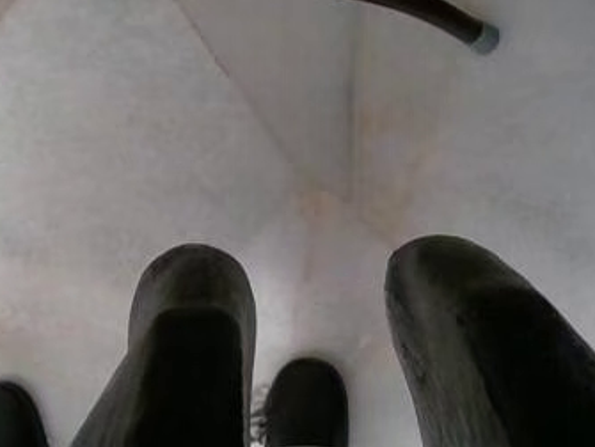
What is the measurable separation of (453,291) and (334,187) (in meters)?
0.56

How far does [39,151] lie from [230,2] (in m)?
0.22

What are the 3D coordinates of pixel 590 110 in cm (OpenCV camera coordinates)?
(25.2, -9.7, 64.8)

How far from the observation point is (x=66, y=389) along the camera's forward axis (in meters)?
0.62

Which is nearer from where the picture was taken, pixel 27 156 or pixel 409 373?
pixel 409 373

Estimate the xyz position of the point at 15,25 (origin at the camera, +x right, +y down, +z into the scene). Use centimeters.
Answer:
(-26.4, -18.5, 65.0)

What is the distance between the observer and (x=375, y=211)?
2.098 ft

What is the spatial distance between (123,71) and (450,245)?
0.59 m

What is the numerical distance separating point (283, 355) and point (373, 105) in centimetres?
23.5

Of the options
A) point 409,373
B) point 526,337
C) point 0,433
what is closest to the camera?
point 526,337

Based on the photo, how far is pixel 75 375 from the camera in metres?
0.62

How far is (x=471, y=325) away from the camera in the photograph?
77 mm

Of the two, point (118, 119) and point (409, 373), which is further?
point (118, 119)

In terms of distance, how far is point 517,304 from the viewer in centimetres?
7.8

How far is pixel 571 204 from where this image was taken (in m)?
0.64

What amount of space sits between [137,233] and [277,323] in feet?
0.49

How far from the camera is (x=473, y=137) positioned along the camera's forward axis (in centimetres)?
64.4

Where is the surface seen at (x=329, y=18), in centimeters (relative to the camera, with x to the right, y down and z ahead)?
(2.7, -18.3, 64.9)

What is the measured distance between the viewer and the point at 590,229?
64.2 cm

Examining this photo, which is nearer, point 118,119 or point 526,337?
point 526,337

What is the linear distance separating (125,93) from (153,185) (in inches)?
3.52

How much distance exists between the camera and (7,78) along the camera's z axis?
647 millimetres

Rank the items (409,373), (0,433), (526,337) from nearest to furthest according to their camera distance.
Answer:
1. (526,337)
2. (409,373)
3. (0,433)
